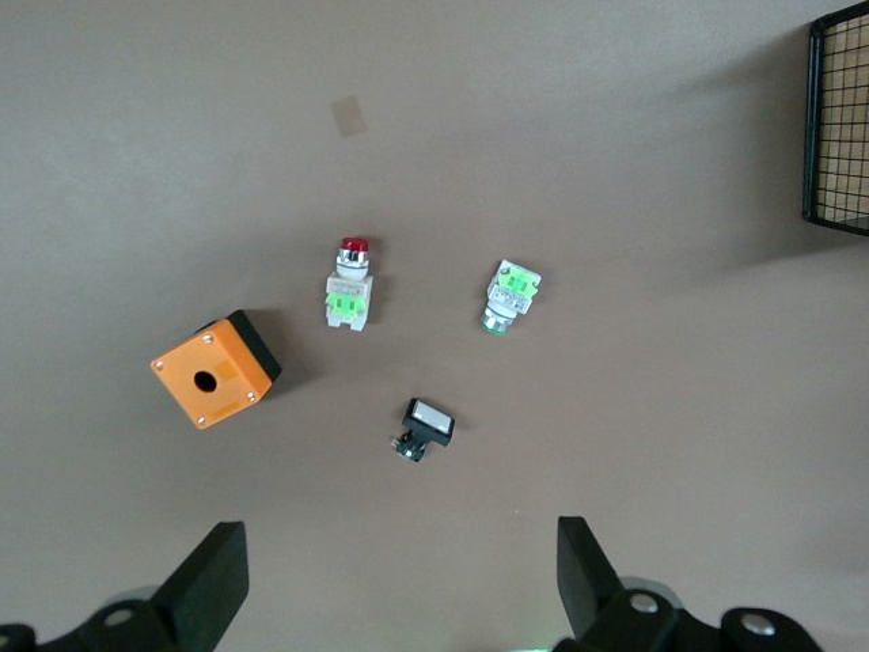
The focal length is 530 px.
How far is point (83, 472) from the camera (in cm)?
58.8
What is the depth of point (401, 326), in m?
0.51
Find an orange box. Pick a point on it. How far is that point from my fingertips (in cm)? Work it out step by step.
Where the fingertips would meet: at (405, 531), depth ≈ 16.4 cm
Orange box: at (213, 370), depth ≈ 46.7 cm
Forward = object depth - fingertip depth = 46.7 - 16.4 = 30.3 cm
Right of the fingertips ≈ -19.0 cm
Down from the fingertips ≈ -2.8 cm
Distance = √(forward² + right² + down²) = √(30.3² + (-19.0)² + (-2.8)²) = 35.9 cm
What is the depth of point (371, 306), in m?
0.50
